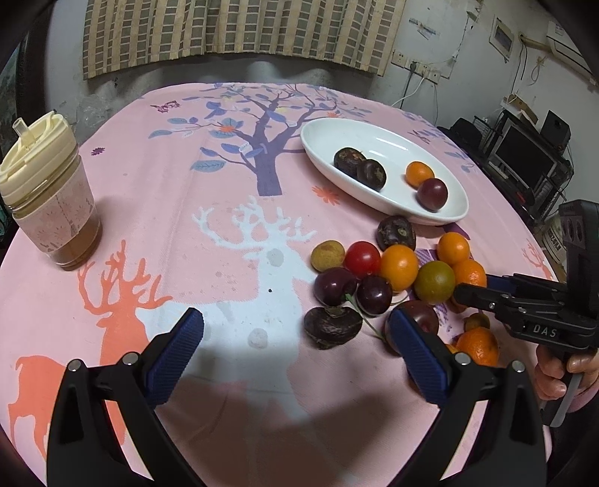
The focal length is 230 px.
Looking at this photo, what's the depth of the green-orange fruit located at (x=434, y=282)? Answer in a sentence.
The camera's distance to the green-orange fruit located at (x=434, y=282) comes out to 6.3 in.

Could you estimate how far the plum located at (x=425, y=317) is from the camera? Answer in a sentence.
Seen from the camera, the plum located at (x=425, y=317) lies at a depth of 5.1 in.

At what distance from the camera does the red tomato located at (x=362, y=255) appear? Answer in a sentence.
The estimated depth of the red tomato located at (x=362, y=255) from the camera is 6.7 in.

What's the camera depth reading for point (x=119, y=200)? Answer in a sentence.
The camera sees point (x=119, y=200) at a depth of 7.4 in.

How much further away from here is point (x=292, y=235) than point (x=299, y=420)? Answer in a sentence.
Taking point (x=299, y=420) as the reference, point (x=292, y=235) is farther away by 3.6 in.

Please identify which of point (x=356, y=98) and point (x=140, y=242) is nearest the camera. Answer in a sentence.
From the camera's viewpoint, the closer of point (x=356, y=98) and point (x=140, y=242) is point (x=140, y=242).

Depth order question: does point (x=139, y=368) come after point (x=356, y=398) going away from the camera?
no

